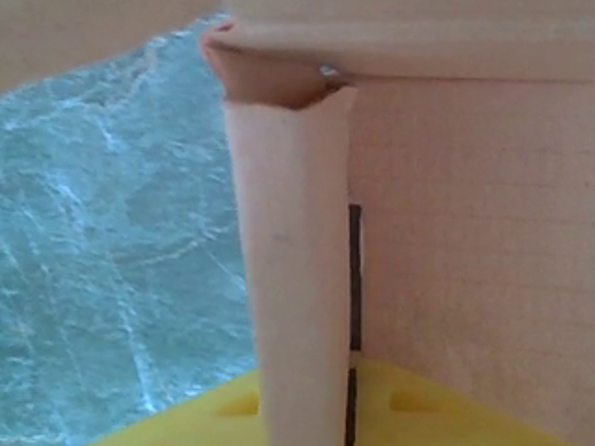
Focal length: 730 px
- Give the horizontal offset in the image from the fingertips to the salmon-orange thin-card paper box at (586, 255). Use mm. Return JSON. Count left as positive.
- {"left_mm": -31}
